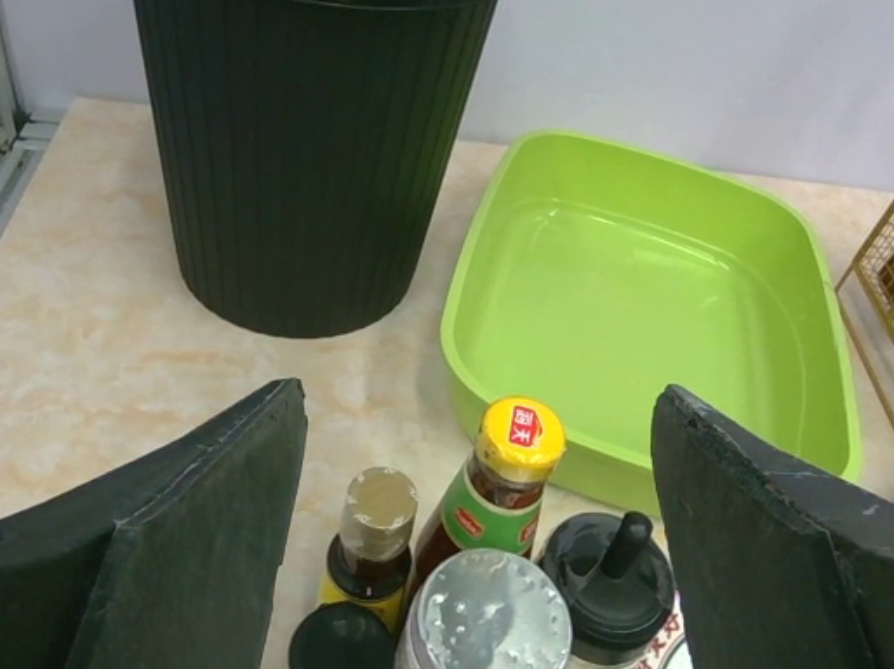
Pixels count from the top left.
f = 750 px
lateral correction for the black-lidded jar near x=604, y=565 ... Right.
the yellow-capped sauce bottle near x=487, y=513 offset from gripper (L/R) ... 0.6 centimeters right.
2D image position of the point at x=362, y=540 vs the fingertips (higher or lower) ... Lower.
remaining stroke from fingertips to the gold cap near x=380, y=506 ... 4.5 centimeters.
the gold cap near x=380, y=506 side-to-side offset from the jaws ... 3.5 centimeters left.
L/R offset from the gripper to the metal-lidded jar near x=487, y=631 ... 0.6 centimeters right.
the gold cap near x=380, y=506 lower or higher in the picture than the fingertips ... Lower.
